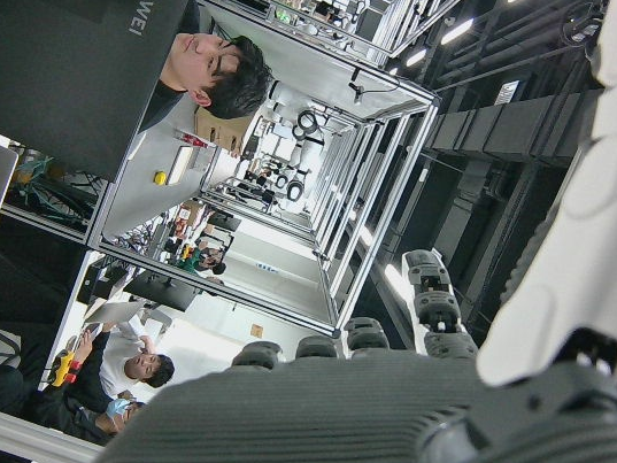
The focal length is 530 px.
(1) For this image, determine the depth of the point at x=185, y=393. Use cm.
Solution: approx. 8.7 cm
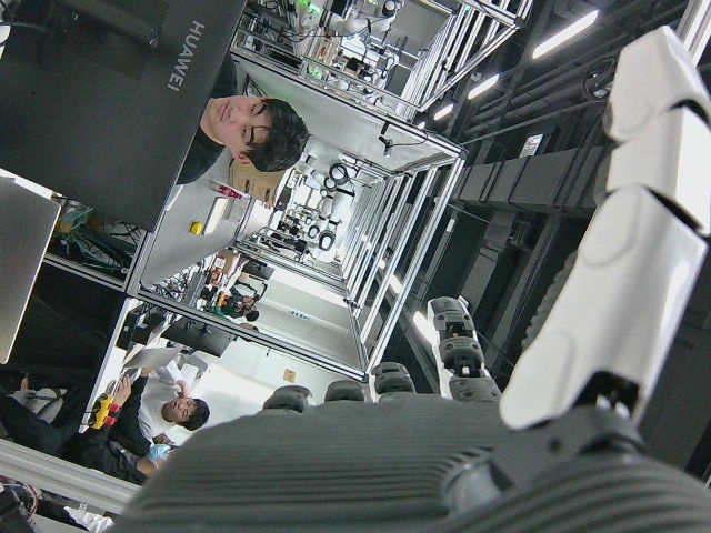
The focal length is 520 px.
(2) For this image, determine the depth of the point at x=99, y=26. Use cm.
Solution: approx. 75.8 cm
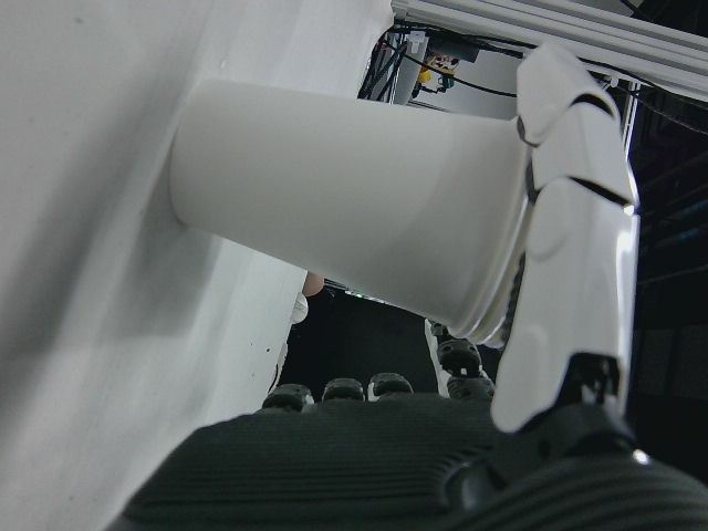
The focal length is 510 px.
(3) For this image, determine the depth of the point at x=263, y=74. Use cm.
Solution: approx. 23.1 cm
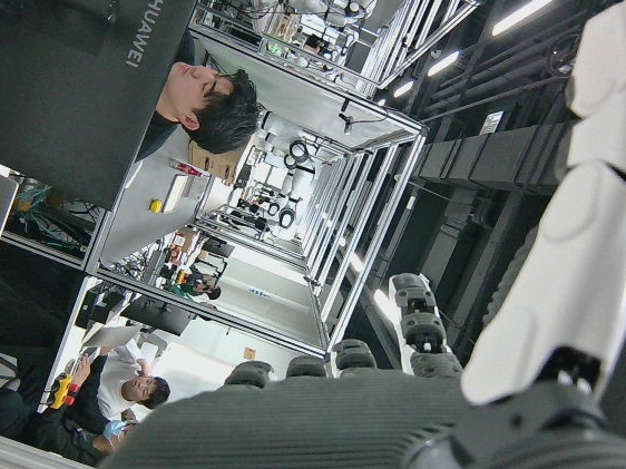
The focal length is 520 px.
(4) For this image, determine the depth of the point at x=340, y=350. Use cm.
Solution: approx. 20.0 cm
